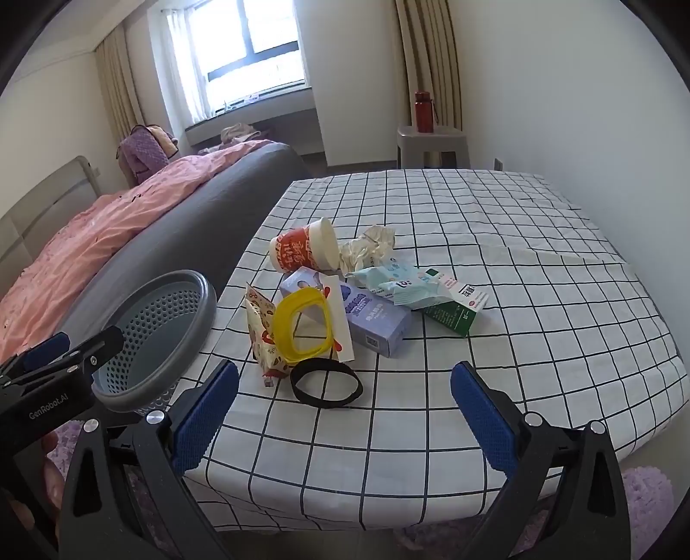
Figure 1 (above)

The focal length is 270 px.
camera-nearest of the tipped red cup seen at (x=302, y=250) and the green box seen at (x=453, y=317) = green box
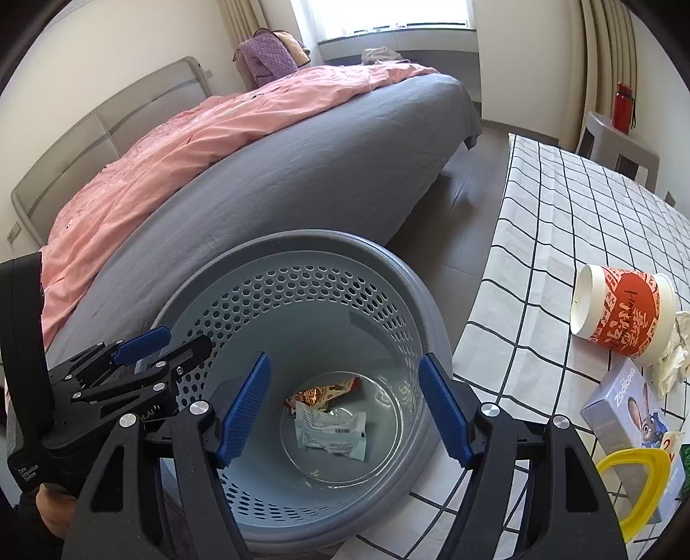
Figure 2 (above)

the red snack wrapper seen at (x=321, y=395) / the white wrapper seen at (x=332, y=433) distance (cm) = 7
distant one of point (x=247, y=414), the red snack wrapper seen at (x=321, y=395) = red snack wrapper seen at (x=321, y=395)
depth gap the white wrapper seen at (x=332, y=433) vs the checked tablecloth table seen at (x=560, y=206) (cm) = 10
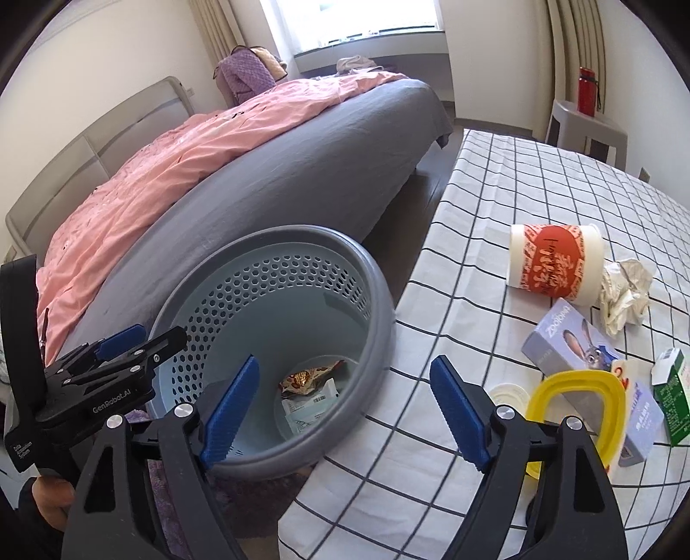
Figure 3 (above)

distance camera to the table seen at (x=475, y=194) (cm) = 28
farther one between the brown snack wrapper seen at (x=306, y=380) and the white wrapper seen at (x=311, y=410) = brown snack wrapper
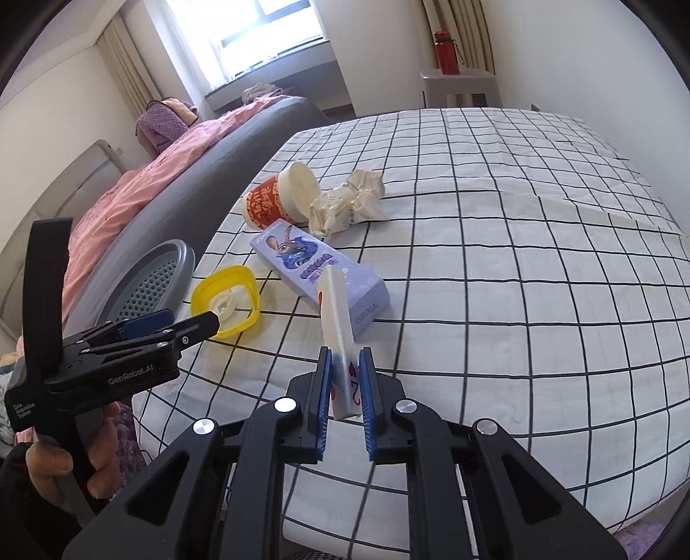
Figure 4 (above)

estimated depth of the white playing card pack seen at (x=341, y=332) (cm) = 12
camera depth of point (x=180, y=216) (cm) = 53
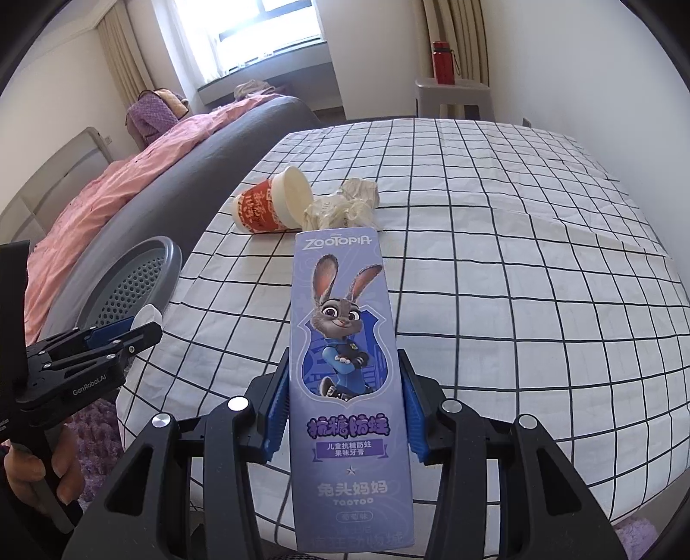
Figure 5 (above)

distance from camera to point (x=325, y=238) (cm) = 13
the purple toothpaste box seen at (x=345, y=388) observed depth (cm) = 9
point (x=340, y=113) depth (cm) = 201
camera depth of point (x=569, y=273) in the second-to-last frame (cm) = 16
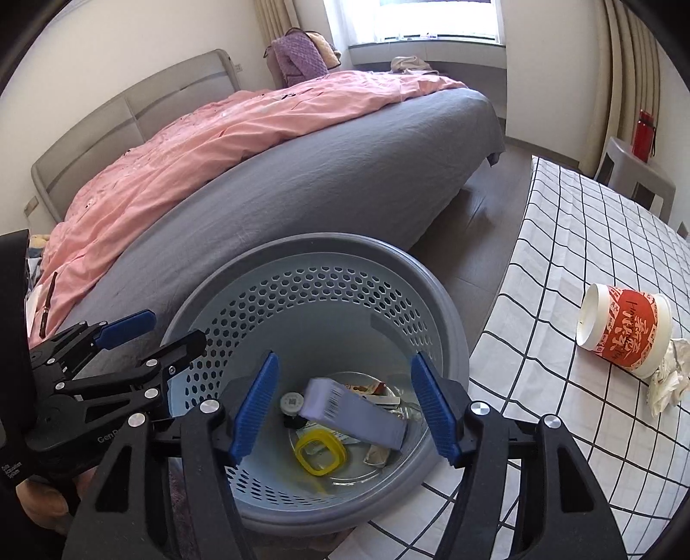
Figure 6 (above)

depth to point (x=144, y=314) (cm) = 17
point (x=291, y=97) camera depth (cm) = 51
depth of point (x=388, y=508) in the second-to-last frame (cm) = 7
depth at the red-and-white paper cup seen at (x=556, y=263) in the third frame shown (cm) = 15
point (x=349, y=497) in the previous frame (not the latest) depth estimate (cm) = 7
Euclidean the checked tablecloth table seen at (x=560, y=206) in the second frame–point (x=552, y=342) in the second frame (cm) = 19
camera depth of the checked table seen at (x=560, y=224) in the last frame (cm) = 24
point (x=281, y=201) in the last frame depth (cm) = 34
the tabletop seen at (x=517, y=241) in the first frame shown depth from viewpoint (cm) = 35
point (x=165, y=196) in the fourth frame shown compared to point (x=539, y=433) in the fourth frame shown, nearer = point (x=539, y=433) in the fourth frame shown
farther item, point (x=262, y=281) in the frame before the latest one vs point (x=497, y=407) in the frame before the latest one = point (x=262, y=281) in the frame before the latest one
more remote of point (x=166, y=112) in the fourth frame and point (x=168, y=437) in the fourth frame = point (x=166, y=112) in the fourth frame
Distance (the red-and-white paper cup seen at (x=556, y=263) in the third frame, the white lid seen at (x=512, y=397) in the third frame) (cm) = 10
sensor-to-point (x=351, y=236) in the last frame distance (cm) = 25
